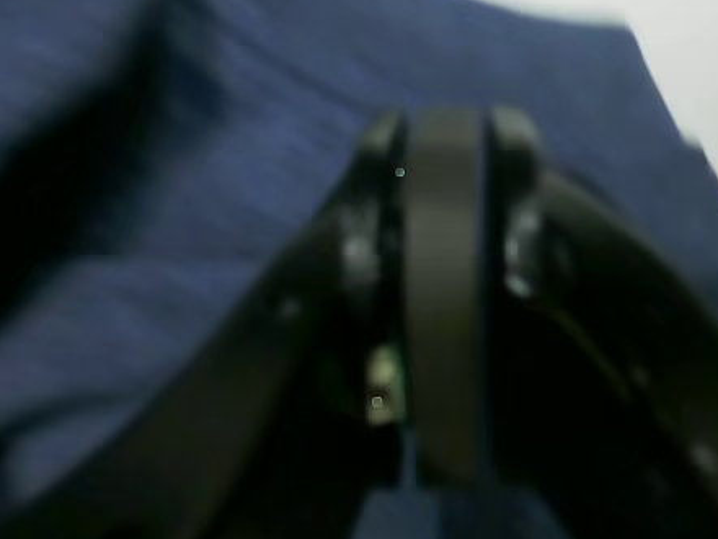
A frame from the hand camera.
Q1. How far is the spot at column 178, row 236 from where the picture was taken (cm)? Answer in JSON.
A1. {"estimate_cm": 17}

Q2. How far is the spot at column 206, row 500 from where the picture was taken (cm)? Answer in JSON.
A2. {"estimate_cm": 6}

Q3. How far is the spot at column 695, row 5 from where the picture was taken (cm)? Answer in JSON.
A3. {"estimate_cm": 15}

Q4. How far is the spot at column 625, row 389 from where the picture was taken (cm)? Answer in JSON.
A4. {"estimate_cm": 7}

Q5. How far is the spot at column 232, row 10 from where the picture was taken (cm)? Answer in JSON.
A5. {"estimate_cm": 17}

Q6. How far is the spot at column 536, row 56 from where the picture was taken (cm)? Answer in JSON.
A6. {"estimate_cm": 16}

